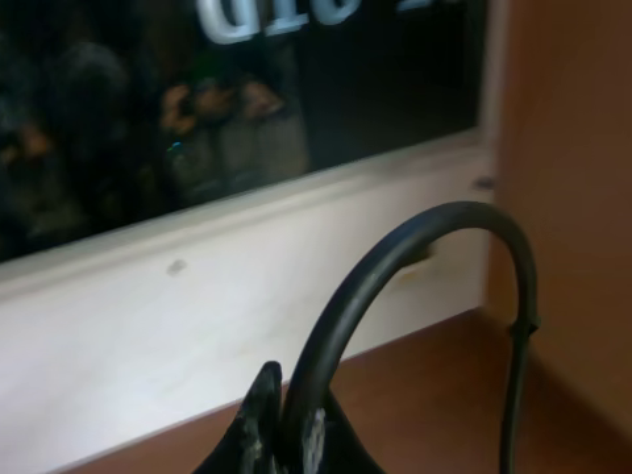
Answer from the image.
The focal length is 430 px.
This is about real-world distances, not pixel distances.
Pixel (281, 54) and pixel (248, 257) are 0.307 m apart.
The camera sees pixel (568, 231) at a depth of 0.685 m.
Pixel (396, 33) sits 0.662 m from the camera.
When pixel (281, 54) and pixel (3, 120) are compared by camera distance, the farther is pixel (281, 54).
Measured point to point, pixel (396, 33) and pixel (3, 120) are 0.559 m apart.
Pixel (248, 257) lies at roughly 0.680 m from the camera.
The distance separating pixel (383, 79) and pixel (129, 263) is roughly 0.485 m.
